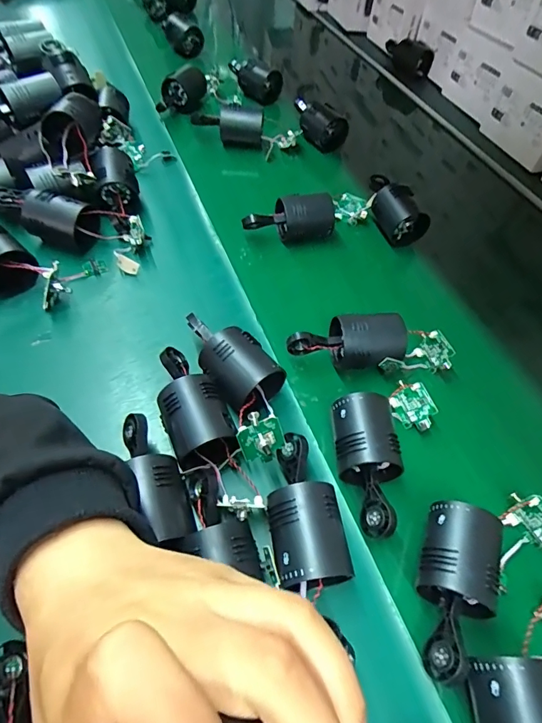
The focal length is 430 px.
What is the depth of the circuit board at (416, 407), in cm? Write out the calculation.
Opposite edges: (420, 382), (420, 432)
Actual size ≈ 5.0 cm
Size in pixels = 432 − 382 = 50 px
Distance from the camera = focal length × actual size / size in pixels = 430 × 5.0 / 50 = 43.0 cm
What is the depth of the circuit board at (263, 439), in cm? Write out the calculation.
Opposite edges: (254, 411), (254, 460)
Actual size ≈ 3.9 cm
Size in pixels = 460 − 411 = 49 px
Distance from the camera = focal length × actual size / size in pixels = 430 × 3.9 / 49 = 34.2 cm
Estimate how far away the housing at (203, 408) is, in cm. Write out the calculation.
Opposite edges: (168, 347), (217, 466)
Actual size ≈ 11.2 cm
Size in pixels = √((217 − 168)² + (466 − 347)²) = 129 px
Distance from the camera = focal length × actual size / size in pixels = 430 × 11.2 / 129 = 37.3 cm
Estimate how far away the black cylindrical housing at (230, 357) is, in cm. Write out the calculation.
Opposite edges: (189, 314), (268, 401)
Actual size ≈ 11.3 cm
Size in pixels = √((268 − 189)² + (401 − 314)²) = 118 px
Distance from the camera = focal length × actual size / size in pixels = 430 × 11.3 / 118 = 41.2 cm
